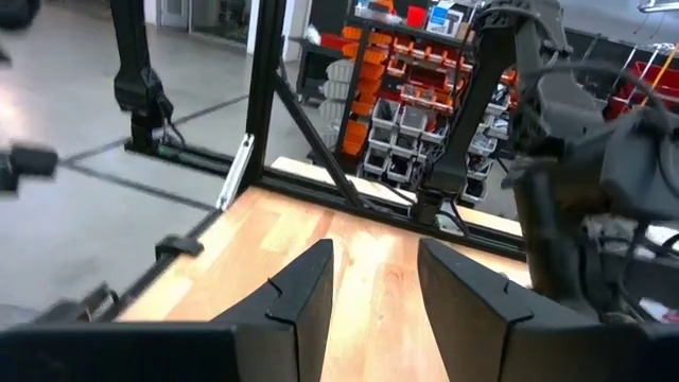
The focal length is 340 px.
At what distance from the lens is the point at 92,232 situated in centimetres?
169.9

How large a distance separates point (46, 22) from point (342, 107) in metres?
5.851

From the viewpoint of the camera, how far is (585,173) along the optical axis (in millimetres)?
250

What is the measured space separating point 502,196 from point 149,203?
9.479ft

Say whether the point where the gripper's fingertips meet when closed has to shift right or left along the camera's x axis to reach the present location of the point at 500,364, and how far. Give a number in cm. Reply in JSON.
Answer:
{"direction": "right", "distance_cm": 1.8}

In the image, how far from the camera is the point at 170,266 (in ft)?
1.521

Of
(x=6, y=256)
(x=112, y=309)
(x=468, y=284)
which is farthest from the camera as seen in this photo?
(x=6, y=256)

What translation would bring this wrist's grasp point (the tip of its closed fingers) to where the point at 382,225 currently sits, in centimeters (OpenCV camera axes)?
(7.2, 4.5, 57.5)

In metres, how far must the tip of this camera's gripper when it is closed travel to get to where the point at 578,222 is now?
0.251

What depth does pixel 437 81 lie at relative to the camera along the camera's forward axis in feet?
7.412

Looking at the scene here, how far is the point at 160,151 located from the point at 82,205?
1564mm

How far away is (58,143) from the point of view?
2.396 meters

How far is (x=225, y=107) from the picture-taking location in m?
3.764

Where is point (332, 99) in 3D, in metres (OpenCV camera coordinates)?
(-0.065, -0.746, 2.726)

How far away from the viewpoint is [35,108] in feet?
9.183

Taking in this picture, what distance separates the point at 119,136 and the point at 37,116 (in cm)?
66.8

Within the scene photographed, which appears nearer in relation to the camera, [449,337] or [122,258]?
[449,337]

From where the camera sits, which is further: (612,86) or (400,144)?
(612,86)

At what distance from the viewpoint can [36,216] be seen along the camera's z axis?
5.618 ft

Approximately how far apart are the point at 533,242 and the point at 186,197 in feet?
7.154

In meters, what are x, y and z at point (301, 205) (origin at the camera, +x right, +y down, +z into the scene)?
(-0.078, 0.024, 0.688)

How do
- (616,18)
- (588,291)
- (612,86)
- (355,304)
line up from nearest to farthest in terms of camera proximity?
(588,291)
(355,304)
(612,86)
(616,18)

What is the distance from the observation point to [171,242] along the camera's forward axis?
49.5cm

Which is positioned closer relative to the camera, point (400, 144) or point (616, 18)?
point (400, 144)

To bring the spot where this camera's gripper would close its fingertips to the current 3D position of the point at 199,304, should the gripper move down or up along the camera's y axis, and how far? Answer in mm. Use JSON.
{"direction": "down", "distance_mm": 118}

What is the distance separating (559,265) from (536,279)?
0.080 ft

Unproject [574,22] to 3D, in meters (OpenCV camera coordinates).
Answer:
(2.837, -2.069, 4.126)
